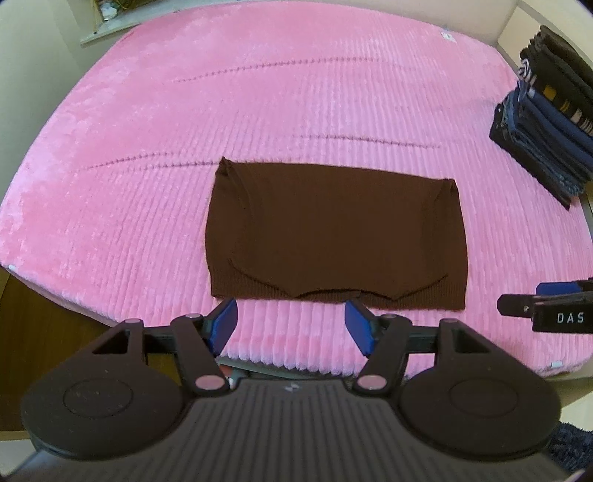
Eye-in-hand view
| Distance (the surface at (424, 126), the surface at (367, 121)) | 14.7cm |
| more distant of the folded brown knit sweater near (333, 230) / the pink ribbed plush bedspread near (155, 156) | the pink ribbed plush bedspread |
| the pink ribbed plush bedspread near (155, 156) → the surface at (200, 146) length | 10.9cm |
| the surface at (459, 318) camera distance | 39.2cm |
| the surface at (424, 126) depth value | 56.2cm |
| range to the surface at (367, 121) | 56.2cm |
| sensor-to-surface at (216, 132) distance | 56.0cm |
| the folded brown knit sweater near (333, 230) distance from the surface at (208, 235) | 20.7cm |
